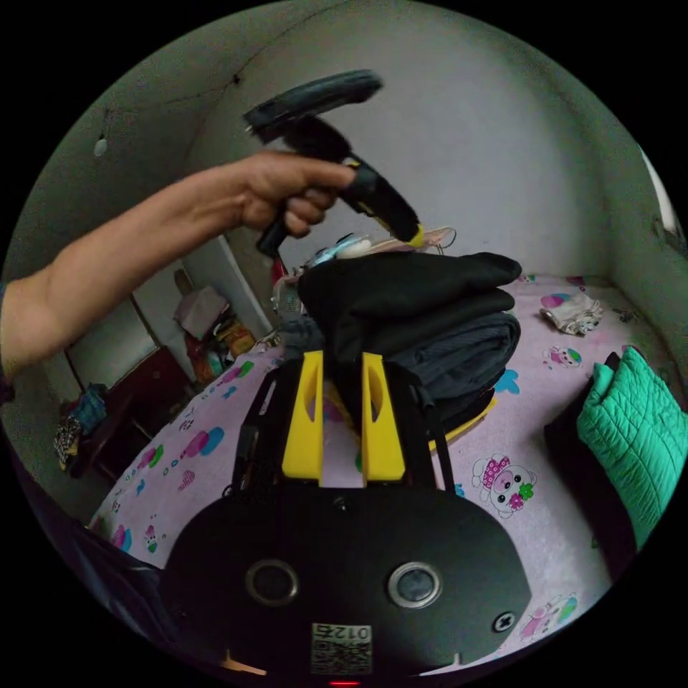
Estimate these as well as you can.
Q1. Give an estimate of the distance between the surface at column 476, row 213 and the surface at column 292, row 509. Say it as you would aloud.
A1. one hundred sixteen centimetres

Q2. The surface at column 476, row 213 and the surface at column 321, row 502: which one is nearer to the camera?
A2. the surface at column 321, row 502

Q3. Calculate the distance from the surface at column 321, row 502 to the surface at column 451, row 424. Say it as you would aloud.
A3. twenty-two centimetres

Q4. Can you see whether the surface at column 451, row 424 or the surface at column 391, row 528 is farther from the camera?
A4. the surface at column 451, row 424

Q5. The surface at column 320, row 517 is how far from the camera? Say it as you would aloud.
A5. four centimetres

